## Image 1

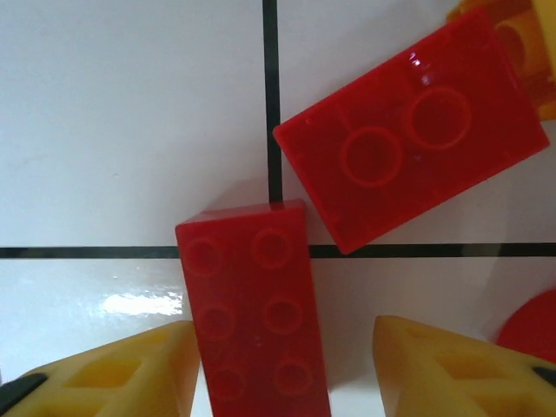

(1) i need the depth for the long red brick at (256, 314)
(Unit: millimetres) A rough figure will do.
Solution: 84 mm
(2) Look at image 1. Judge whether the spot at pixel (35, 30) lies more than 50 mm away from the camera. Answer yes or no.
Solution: Yes
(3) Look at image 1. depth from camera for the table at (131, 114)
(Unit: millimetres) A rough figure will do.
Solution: 98 mm
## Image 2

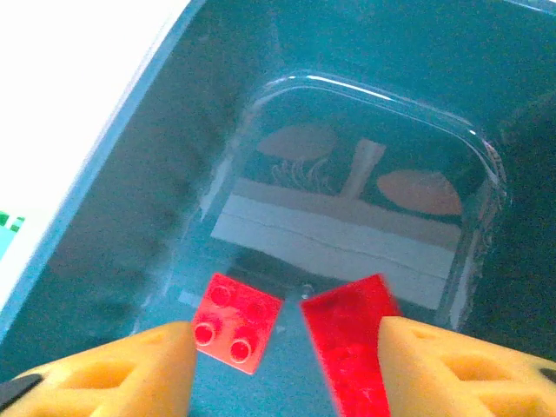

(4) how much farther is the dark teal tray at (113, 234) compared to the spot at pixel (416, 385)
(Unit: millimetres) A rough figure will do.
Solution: 61 mm
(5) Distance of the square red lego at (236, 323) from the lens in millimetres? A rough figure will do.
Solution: 140 mm
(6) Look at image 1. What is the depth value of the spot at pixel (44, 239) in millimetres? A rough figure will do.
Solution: 107 mm
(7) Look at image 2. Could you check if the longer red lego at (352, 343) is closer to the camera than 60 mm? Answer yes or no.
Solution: No
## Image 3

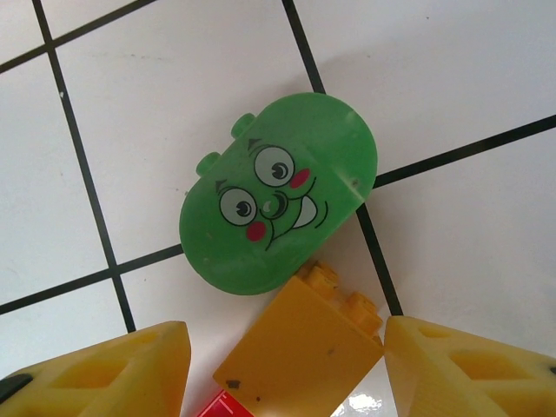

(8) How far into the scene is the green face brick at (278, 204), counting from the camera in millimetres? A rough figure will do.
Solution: 94 mm
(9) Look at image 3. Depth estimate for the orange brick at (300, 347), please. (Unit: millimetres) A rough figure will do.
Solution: 94 mm
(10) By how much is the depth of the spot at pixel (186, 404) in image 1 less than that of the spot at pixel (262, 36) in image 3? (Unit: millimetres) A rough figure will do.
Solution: 47 mm
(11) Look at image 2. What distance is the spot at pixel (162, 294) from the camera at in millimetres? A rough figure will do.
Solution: 163 mm
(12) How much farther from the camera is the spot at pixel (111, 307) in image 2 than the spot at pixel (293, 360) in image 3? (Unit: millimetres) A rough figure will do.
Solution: 50 mm
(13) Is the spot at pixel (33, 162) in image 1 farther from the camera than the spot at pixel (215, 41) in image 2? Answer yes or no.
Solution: No
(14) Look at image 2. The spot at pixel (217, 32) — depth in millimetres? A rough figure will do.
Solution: 138 mm
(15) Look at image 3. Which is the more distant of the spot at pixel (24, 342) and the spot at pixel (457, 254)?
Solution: The spot at pixel (24, 342)
